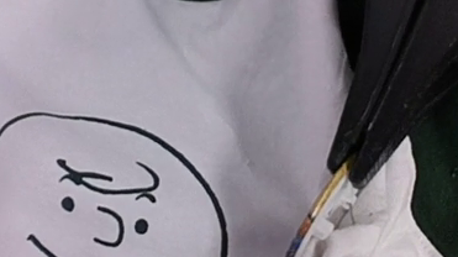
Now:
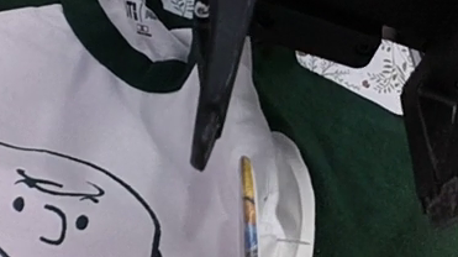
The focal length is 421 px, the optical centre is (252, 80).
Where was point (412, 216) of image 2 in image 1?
out of view
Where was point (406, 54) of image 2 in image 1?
out of view
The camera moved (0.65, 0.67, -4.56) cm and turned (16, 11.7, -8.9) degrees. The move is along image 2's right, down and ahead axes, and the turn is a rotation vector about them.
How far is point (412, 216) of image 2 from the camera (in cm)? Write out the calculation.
Same point in image 1: out of view, so can't triangulate
Estimated depth ≈ 22.5 cm
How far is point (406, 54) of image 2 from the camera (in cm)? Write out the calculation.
Same point in image 1: out of view, so can't triangulate
Estimated depth ≈ 37.2 cm
